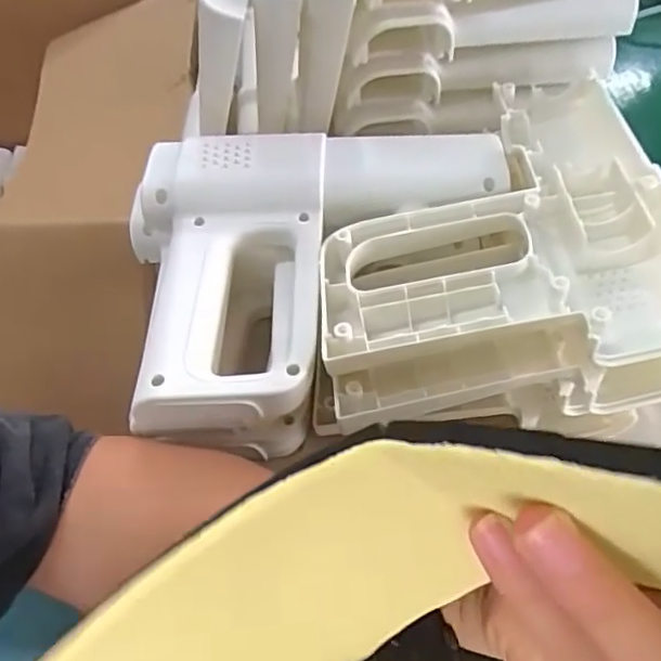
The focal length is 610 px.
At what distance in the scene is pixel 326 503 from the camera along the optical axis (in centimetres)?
15.3

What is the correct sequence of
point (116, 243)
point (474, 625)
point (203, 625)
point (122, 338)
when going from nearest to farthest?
point (203, 625) → point (474, 625) → point (116, 243) → point (122, 338)

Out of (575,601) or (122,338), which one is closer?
(575,601)

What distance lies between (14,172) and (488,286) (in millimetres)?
937

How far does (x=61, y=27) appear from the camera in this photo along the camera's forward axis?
85.5cm

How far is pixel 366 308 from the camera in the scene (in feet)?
0.981

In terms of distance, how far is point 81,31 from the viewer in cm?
80.4

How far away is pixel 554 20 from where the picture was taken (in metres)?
0.385

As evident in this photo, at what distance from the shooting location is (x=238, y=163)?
347 mm

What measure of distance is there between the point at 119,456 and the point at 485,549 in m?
0.204

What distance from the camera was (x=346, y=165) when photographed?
35.1cm

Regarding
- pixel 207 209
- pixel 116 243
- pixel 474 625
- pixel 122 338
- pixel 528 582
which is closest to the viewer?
pixel 528 582

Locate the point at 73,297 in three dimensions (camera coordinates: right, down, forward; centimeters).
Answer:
(-21.7, -2.8, 51.5)

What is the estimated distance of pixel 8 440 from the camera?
27.3 cm

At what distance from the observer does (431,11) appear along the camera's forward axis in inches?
14.46

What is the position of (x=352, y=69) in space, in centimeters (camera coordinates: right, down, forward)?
(1.4, -16.2, 38.0)

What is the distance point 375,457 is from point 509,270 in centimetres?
18.3

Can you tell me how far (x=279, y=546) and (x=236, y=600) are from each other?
0.028m

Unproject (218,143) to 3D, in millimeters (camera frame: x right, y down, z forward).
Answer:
(-65, -109, 356)

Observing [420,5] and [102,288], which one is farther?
[102,288]

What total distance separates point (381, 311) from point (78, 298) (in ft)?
1.051

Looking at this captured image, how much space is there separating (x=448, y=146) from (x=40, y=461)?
11.00 inches

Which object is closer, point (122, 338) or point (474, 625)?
point (474, 625)
